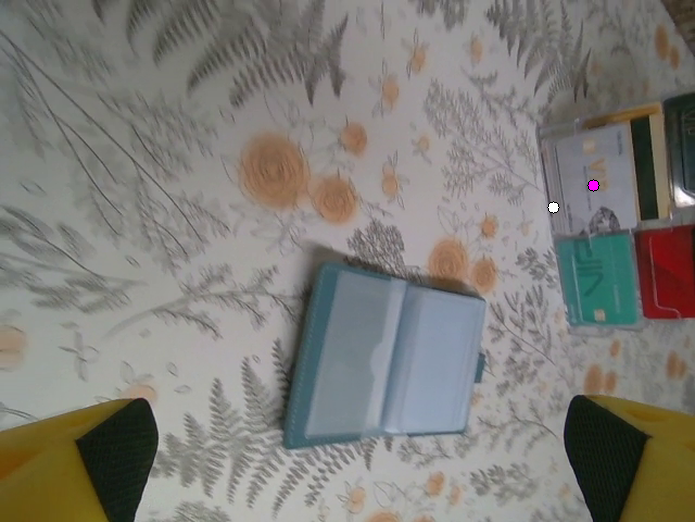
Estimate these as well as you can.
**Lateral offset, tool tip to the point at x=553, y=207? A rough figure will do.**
About 18 cm to the right, I think.

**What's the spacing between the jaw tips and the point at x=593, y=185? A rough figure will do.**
About 34 cm straight-line.

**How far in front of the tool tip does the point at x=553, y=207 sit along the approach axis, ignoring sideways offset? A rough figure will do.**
It's 29 cm.

